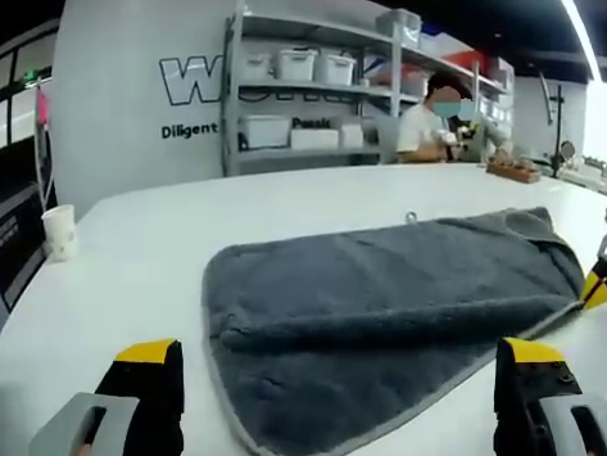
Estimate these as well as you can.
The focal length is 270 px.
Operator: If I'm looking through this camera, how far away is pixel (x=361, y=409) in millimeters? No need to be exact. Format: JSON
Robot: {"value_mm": 151}
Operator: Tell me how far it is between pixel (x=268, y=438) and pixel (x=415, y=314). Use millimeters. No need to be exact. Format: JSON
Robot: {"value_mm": 151}
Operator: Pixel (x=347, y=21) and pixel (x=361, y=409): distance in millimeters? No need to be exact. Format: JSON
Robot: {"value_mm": 3419}
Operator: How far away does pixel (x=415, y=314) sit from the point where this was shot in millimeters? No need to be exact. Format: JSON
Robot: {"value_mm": 207}
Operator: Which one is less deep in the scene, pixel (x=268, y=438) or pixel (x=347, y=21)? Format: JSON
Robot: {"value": "pixel (x=268, y=438)"}
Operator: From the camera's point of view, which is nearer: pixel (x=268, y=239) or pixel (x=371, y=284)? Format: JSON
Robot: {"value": "pixel (x=371, y=284)"}
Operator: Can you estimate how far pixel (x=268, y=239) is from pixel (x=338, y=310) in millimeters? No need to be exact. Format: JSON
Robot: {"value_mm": 208}
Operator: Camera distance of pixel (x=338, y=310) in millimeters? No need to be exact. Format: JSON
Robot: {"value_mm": 253}
